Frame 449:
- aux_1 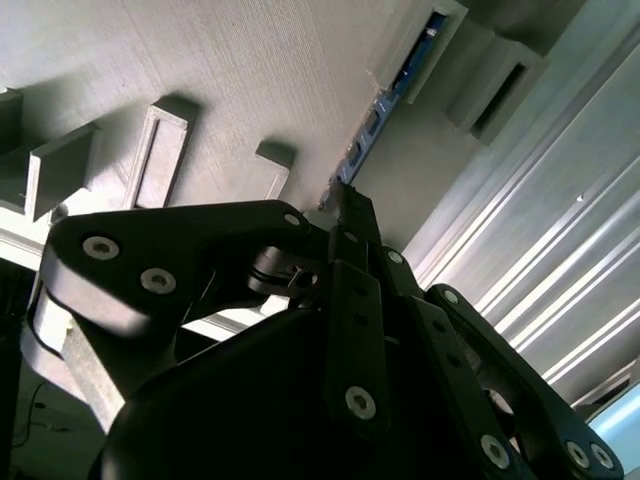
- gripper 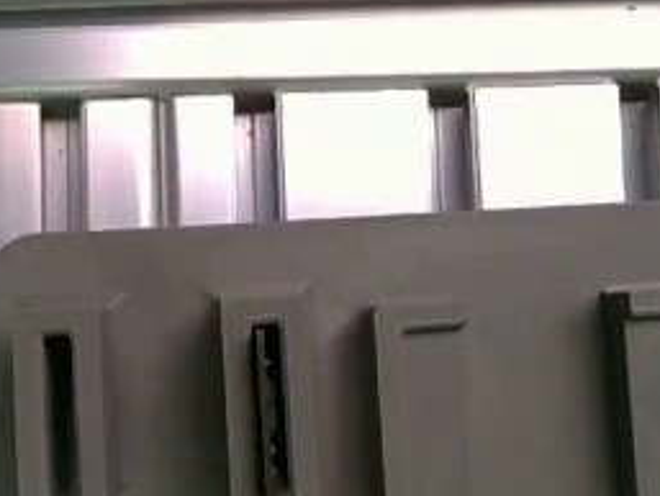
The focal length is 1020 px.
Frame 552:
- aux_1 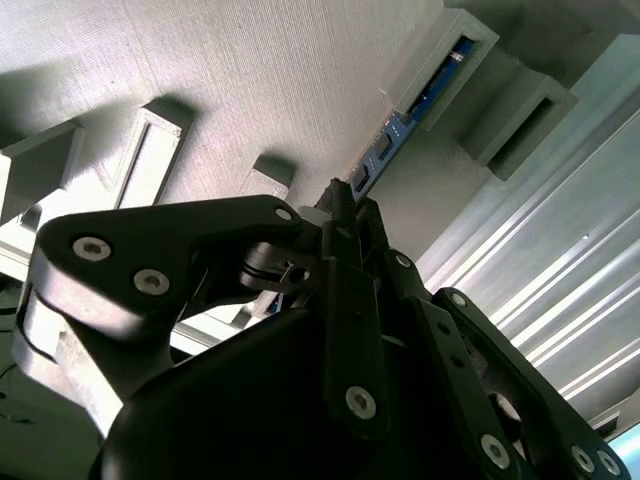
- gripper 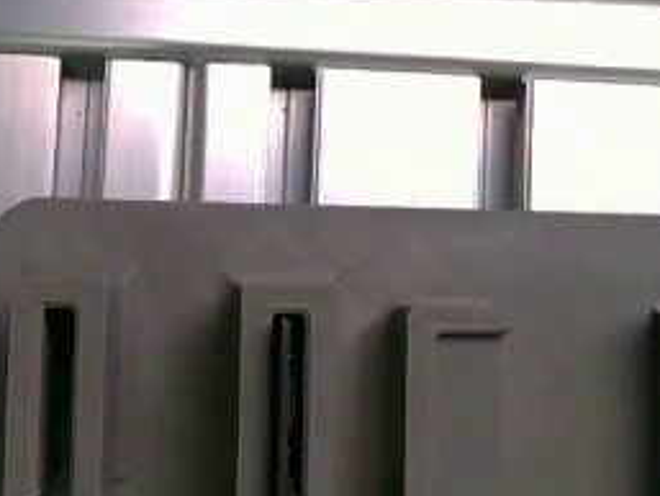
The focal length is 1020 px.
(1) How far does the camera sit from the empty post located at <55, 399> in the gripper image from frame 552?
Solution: Around 16.1cm.
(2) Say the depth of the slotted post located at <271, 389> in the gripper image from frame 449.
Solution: Around 17.5cm.
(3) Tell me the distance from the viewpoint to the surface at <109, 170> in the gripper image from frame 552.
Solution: Around 18.4cm.
